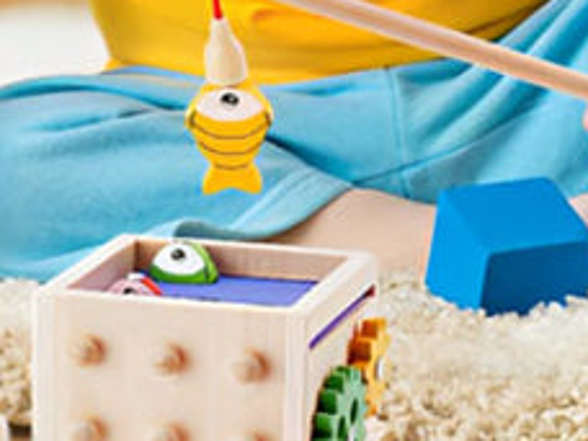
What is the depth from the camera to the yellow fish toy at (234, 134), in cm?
196.5
